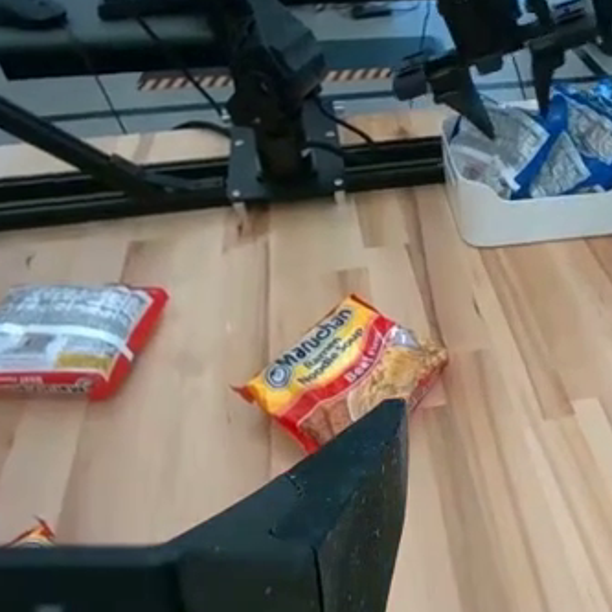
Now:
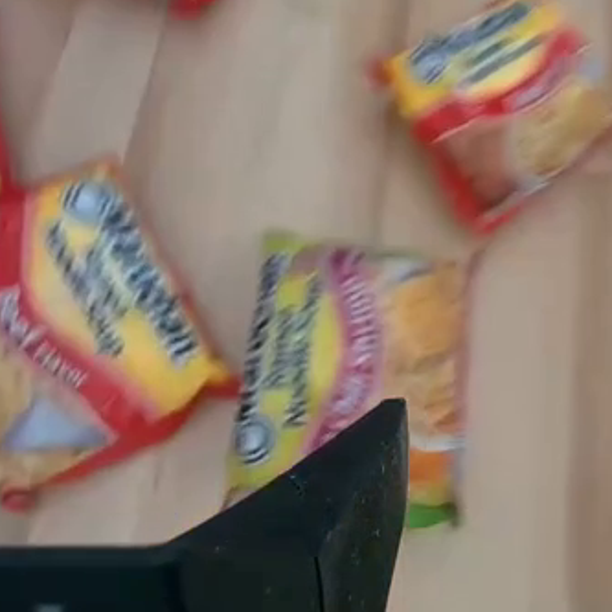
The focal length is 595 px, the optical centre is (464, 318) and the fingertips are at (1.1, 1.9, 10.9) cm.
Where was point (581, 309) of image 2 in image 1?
[445, 512]
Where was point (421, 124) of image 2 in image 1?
[284, 417]
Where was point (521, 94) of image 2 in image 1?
[353, 371]
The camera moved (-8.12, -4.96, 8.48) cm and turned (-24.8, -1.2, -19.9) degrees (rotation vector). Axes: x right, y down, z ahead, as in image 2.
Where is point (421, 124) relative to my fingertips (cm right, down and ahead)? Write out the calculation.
Same point in image 1: (284, 417)
Lens distortion: small
With the camera's turn undone = (284, 417) rotated by (24.8, 1.2, 19.9) degrees = (312, 91)
Parallax in x = 312 - 421 = -109 px
Pixels from centre = 312 - 464 = -152 px
Depth = (focal length · move right - pixels from centre · move ahead) / parallax = (595 · (-8.12) - (-152) · 8.48) / (-109) = (-4831.4 - (-1288.96)) / (-109) = -3542.44 / (-109) = 32.5 cm
Right of the camera = (x - centre x) · depth / focal length = (421 - 464) · 32.5 / 595 = -2.3 cm
Down from the camera = (y - centre y) · depth / focal length = (124 - 318) · 32.5 / 595 = -10.6 cm
Offset = (right, down, depth) - fingertips = (-2.3, -10.6, 32.5) - (1.1, 1.9, 10.9) = (-3.4, -12.5, 21.6) cm
Would closing now pinch that exact spot? no
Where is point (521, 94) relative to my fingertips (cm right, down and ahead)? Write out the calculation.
Same point in image 1: (353, 371)
Lens distortion: small
With the camera's turn undone = (353, 371) rotated by (24.8, 1.2, 19.9) degrees = (393, 67)
Parallax in x = 393 - 521 = -128 px
Pixels from centre = 393 - 464 = -71 px
Depth = (focal length · move right - pixels from centre · move ahead) / parallax = (595 · (-8.12) - (-71) · 8.48) / (-128) = (-4831.4 - (-602.08)) / (-128) = -4229.32 / (-128) = 33.0 cm
Right of the camera = (x - centre x) · depth / focal length = (521 - 464) · 33.0 / 595 = 3.2 cm
Down from the camera = (y - centre y) · depth / focal length = (94 - 318) · 33.0 / 595 = -12.4 cm
Offset = (right, down, depth) - fingertips = (3.2, -12.4, 33.0) - (1.1, 1.9, 10.9) = (2.1, -14.3, 22.1) cm
Would closing now pinch that exact spot? no
